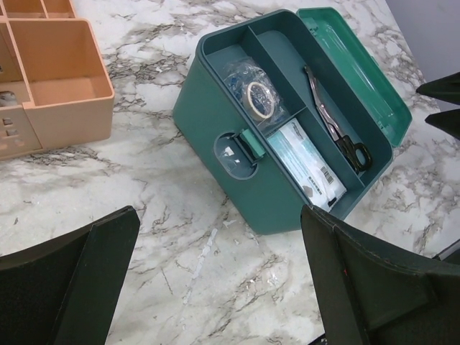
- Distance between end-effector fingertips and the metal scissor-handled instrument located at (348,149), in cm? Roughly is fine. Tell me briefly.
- The separation between the fingertips and the metal scissor-handled instrument located at (348,149) measures 23 centimeters.
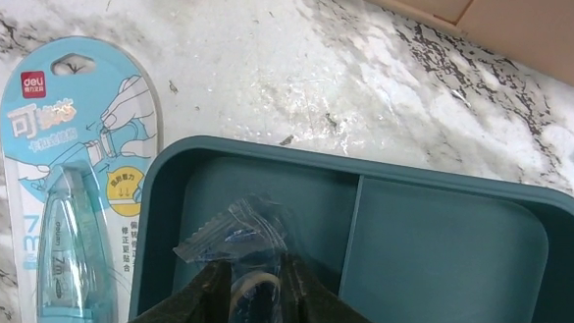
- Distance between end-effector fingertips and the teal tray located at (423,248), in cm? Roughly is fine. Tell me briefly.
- The separation between the fingertips and the teal tray located at (423,248) measures 6 centimeters.
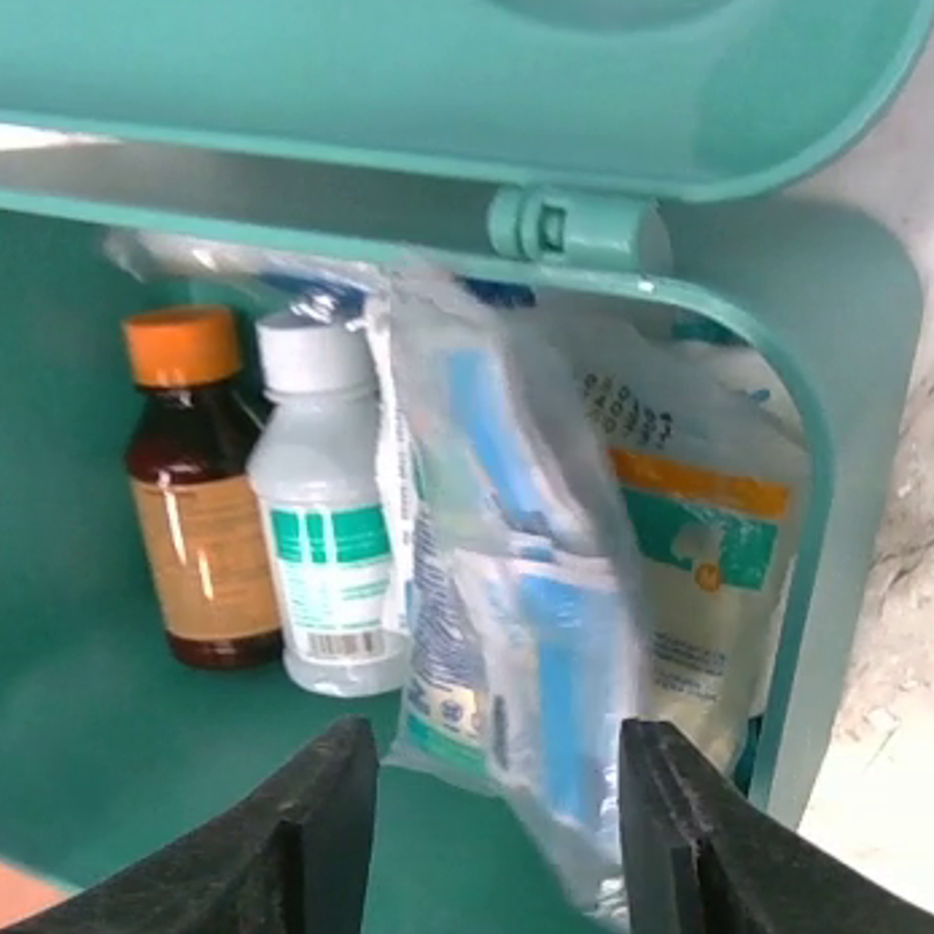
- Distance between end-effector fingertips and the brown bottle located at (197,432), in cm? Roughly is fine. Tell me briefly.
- The separation between the fingertips and the brown bottle located at (197,432) measures 18 centimeters.
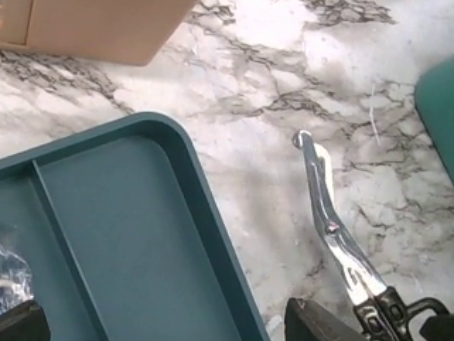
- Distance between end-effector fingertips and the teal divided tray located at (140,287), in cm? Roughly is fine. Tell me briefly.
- The separation between the fingertips and the teal divided tray located at (140,287) measures 15 centimeters.
